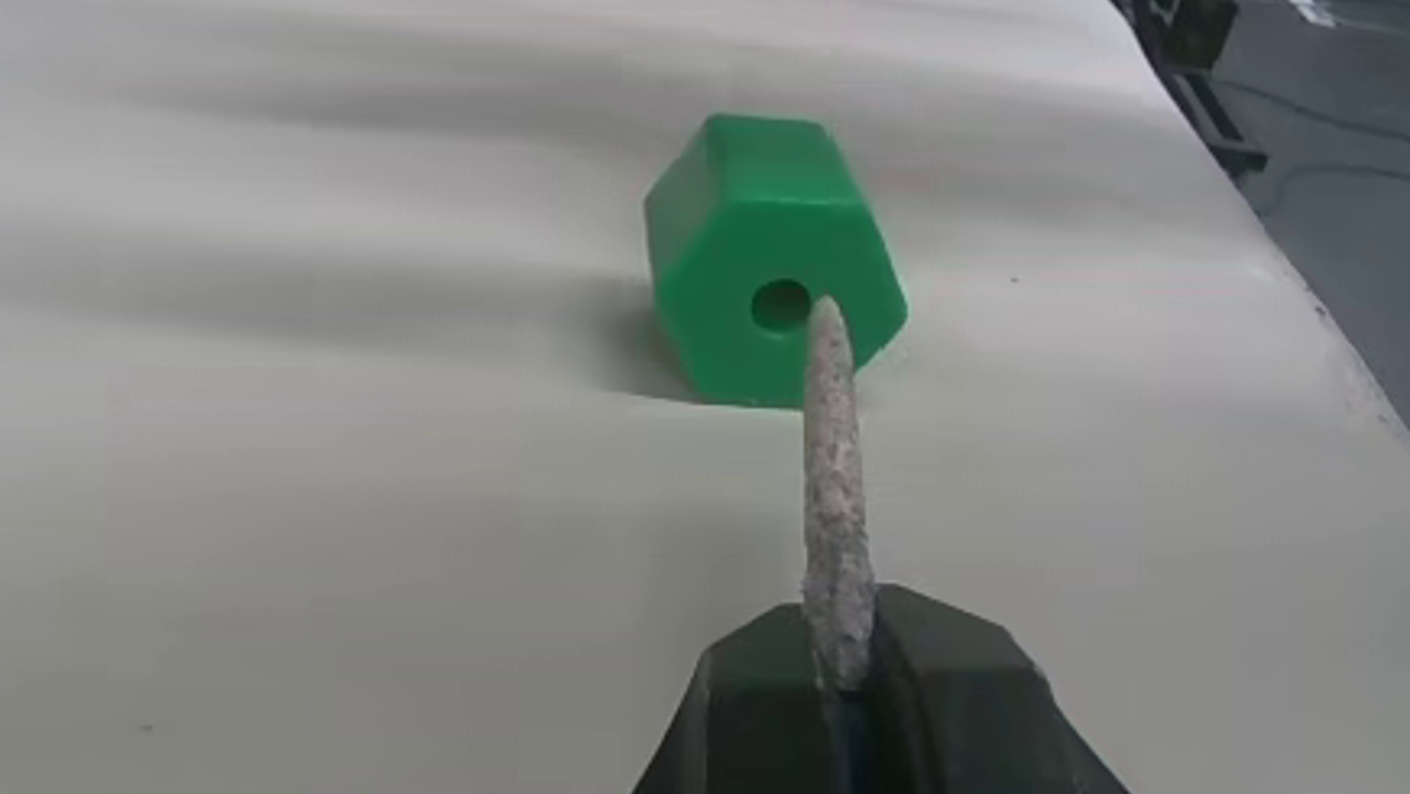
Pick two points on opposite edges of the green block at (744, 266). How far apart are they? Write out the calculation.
Actual span ≈ 2.8 cm
Endpoints: (657, 310), (866, 206)
Span in pixels = sqrt((866 - 657)^2 + (310 - 206)^2) = 233 px
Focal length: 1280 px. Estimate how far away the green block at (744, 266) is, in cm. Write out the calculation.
Distance from the camera = focal length * actual span / span in pixels = 1280 * 2.8 / 233 = 15.4 cm
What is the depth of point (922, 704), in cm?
7.6
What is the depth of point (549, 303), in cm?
18.1
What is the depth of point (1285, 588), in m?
0.15
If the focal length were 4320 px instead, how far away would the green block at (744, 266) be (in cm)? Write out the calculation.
Distance from the camera = focal length * actual span / span in pixels = 4320 * 2.8 / 233 = 51.9 cm
